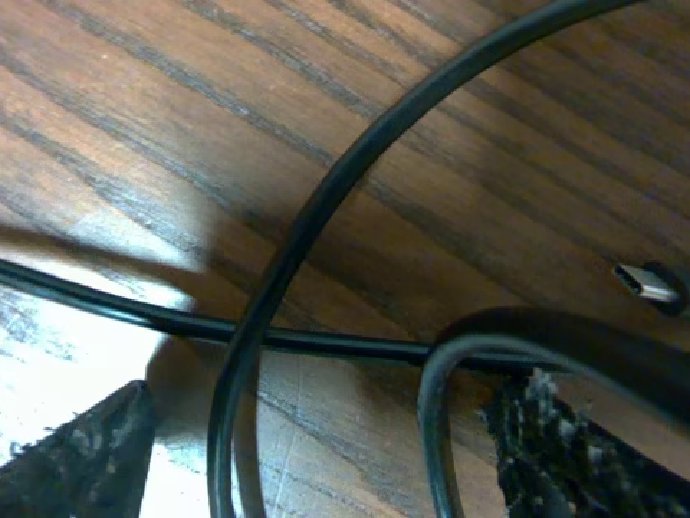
**Question:** distance camera the surface at 383,74
A. 3.4 inches B. 1.8 inches C. 12.2 inches D. 6.5 inches
**Answer:** A.

**Question:** Is the surface at 153,321 more distant from the camera than 1.7 inches?
A. No B. Yes
**Answer:** B.

**Question:** Depth to the surface at 677,173, please.
A. 0.4 inches B. 3.7 inches C. 1.8 inches D. 0.9 inches
**Answer:** B.

